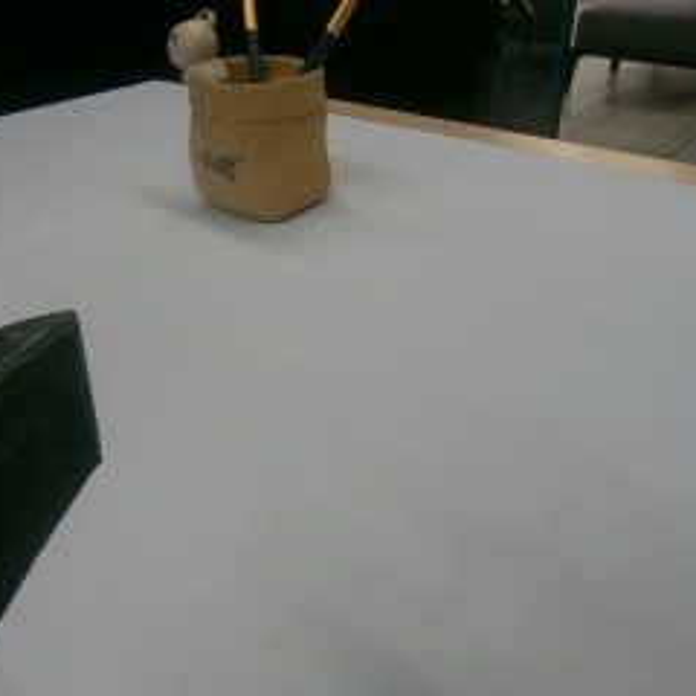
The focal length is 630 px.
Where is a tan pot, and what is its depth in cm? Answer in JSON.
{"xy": [256, 149], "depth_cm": 34.2}
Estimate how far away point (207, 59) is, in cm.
34.2
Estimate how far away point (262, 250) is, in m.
0.34
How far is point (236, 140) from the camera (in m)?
0.34
